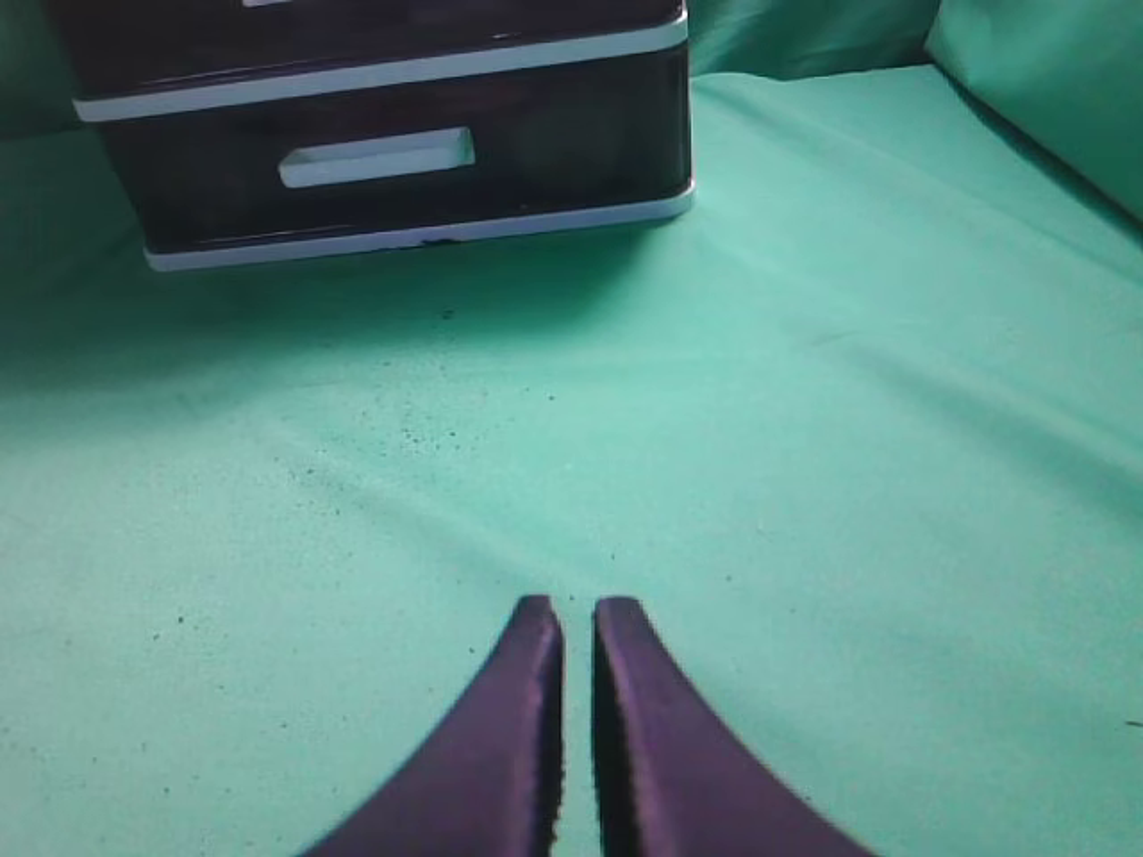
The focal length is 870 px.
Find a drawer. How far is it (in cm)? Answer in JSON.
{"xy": [581, 134], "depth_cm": 46.6}
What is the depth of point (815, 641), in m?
0.259
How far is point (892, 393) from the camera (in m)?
0.343
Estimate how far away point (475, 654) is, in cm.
27.2
